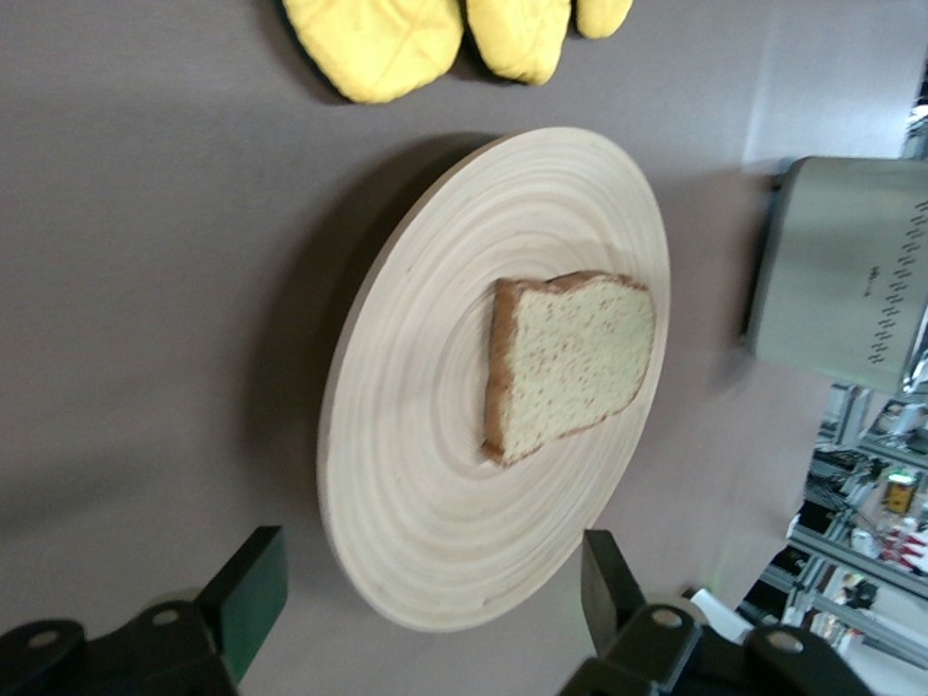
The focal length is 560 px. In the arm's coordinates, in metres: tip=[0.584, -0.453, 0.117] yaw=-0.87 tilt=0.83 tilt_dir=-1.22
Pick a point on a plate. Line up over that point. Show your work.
Plate: at (442, 537)
Going straight down, the gripper lands at: (238, 430)
Gap right in the image ≈ 0.098 m
Gap up in the image ≈ -0.100 m
Image right, in the arm's axes = (cos(yaw), sin(yaw)) = (cos(-0.87), sin(-0.87)) = (0.645, -0.764)
Image up, in the arm's axes = (-sin(yaw), cos(yaw)) = (0.764, 0.645)
Move = gap right · image right + gap up · image up = 0.098 · (0.645, -0.764) + (-0.100) · (0.764, 0.645) = (-0.013, -0.139) m
New position = tip + move = (0.584, -0.453) + (-0.013, -0.139) = (0.571, -0.592) m
Length of the move = √((-0.013)² + (-0.139)²) = 0.140 m
Lined up already (within 0.02 m)? 0.140 ≥ 0.02, so no
